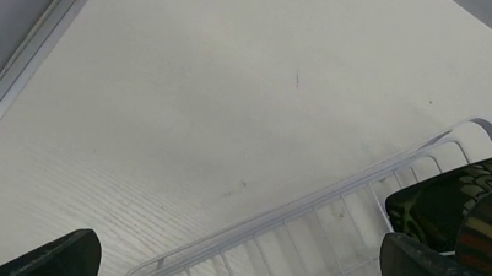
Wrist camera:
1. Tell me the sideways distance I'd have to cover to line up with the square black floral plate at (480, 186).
16.1 cm to the right
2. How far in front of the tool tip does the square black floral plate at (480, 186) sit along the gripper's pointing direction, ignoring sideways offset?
13.0 cm
